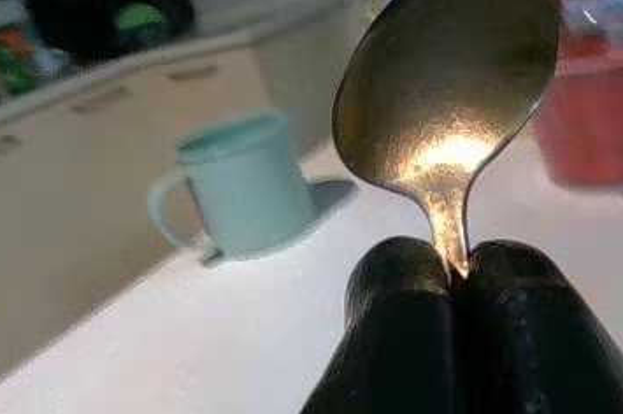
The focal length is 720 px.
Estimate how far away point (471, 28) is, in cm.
12.3
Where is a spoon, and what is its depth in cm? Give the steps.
Position in the image: (444, 79)
Edges: (351, 56), (519, 131)
Size in the image = √((519 − 351)² + (131 − 56)²) = 184 px
Actual size ≈ 3.3 cm
Distance = focal length × actual size / size in the image = 720 × 3.3 / 184 = 12.9 cm
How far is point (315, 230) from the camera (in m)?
0.490
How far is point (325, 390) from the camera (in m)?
0.068
